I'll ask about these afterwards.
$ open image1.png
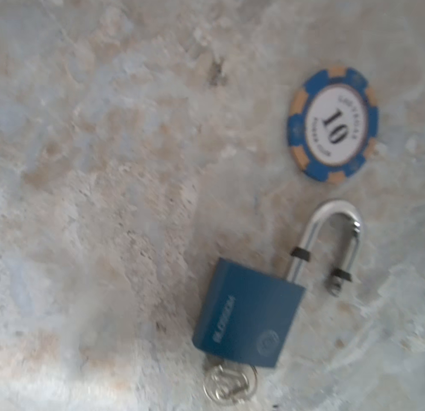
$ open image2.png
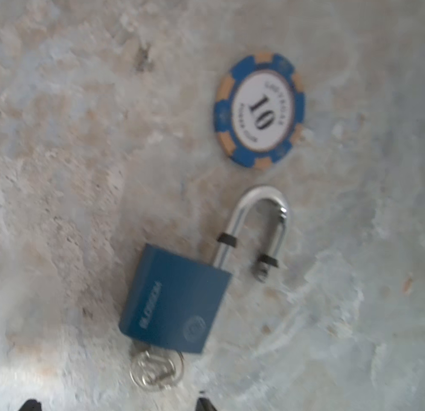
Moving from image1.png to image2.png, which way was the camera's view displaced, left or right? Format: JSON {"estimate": "right"}
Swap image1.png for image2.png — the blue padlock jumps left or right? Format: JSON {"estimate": "left"}
